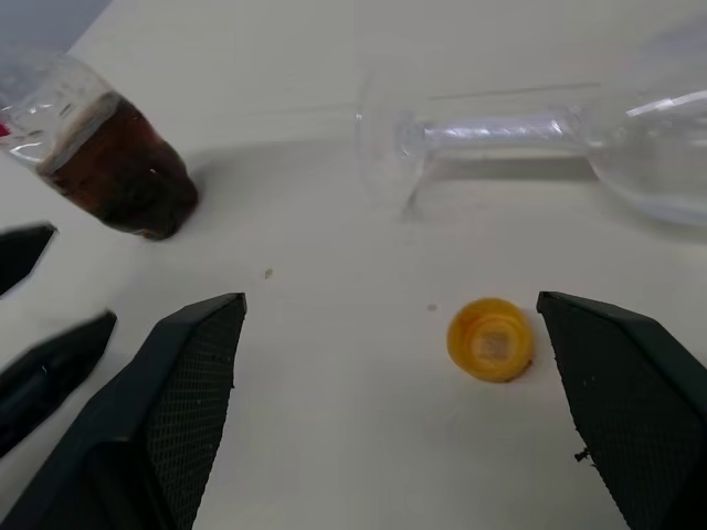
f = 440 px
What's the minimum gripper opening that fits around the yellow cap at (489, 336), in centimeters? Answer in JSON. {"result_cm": 3.1}
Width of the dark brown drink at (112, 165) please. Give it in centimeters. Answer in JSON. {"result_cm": 8.5}
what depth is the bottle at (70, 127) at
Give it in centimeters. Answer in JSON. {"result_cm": 24.2}
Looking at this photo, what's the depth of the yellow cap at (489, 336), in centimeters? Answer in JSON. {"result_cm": 17.3}
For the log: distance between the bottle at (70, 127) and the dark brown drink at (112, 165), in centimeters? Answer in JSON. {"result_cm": 2.9}
